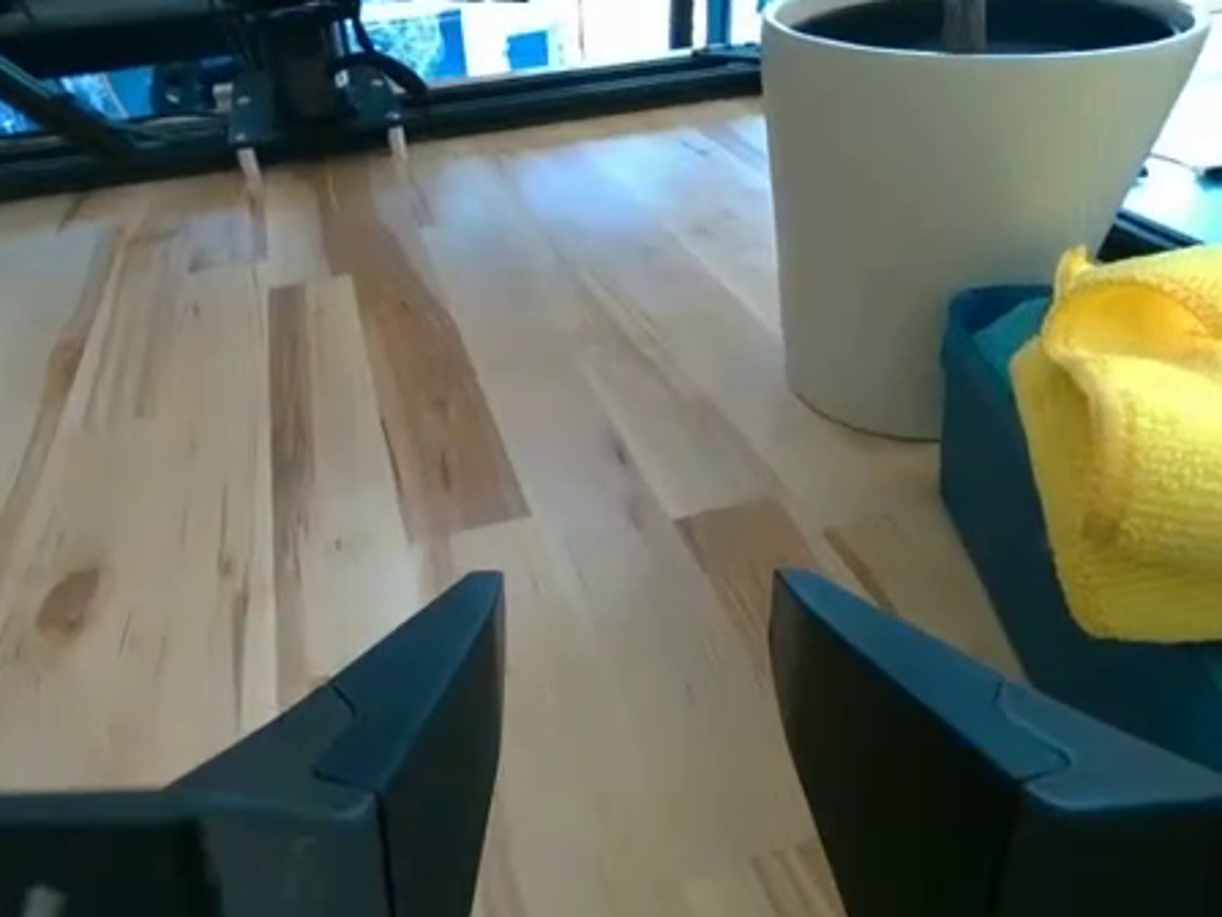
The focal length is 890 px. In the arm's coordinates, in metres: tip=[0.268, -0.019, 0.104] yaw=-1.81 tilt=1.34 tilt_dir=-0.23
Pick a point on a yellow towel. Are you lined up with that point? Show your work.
Yellow towel: pixel (1217, 369)
Where the gripper would land if lowered straight down: below the picture
Gap right in the picture ≈ 0.129 m
Gap up in the picture ≈ 0.086 m
Picture right, in the arm's axes = (cos(yaw), sin(yaw)) = (cos(-1.81), sin(-1.81)) = (-0.237, -0.972)
Picture up, in the arm's axes = (-sin(yaw), cos(yaw)) = (0.972, -0.237)
Move = gap right × picture right + gap up × picture up = 0.129 × (-0.237, -0.972) + 0.086 × (0.972, -0.237) = (0.053, -0.146) m
New position = tip + move = (0.268, -0.019) + (0.053, -0.146) = (0.321, -0.165) m
Distance to move = √(0.053² + (-0.146)²) = 0.155 m
Lined up (within 0.02 m)? 0.155 ≥ 0.02, so no
